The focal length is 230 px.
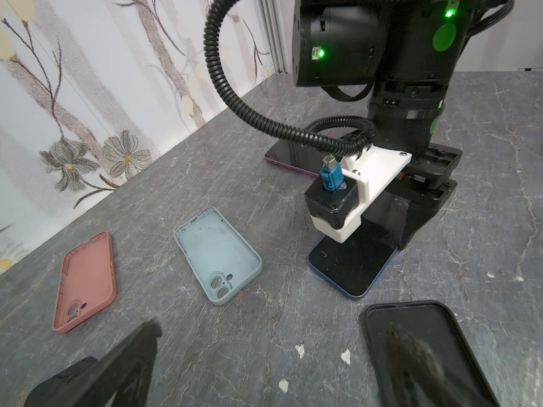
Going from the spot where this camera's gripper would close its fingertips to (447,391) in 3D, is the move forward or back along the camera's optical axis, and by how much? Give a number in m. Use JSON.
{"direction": "back", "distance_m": 0.033}

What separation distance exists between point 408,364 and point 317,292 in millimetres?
176

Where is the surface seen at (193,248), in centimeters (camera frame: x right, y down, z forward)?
(-11.2, 6.1, 32.9)

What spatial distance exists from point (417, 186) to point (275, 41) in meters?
0.781

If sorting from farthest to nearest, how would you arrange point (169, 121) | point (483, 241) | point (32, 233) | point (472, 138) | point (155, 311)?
point (169, 121), point (32, 233), point (472, 138), point (155, 311), point (483, 241)

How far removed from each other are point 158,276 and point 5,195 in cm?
35.8

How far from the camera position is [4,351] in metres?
0.292

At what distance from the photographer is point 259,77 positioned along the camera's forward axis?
0.798 metres

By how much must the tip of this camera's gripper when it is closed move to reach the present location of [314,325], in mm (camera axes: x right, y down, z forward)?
(43, 63, 132)

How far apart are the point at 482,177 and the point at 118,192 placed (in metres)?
0.635

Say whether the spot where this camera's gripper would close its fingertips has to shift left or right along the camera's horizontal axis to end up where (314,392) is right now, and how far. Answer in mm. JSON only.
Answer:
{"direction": "right", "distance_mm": 37}

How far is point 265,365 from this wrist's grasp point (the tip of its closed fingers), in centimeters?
15.0

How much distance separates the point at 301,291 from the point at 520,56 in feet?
2.207

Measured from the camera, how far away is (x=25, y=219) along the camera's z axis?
437mm

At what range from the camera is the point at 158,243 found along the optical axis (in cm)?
35.7

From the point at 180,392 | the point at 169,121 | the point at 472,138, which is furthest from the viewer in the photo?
the point at 169,121

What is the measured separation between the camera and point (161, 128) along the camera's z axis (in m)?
0.587

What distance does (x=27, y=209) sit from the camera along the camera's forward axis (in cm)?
43.6

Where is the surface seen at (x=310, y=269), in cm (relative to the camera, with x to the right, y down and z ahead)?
(4.5, 7.2, 26.7)

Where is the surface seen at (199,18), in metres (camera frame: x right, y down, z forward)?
(-0.191, -0.457, 0.594)

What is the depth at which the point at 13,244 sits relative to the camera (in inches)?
17.00

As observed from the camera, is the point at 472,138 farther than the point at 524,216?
Yes

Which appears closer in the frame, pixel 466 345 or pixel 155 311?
pixel 466 345

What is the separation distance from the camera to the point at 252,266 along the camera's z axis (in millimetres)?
286

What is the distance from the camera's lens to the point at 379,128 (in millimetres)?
202

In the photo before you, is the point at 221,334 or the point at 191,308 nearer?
the point at 221,334

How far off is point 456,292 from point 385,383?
0.106m
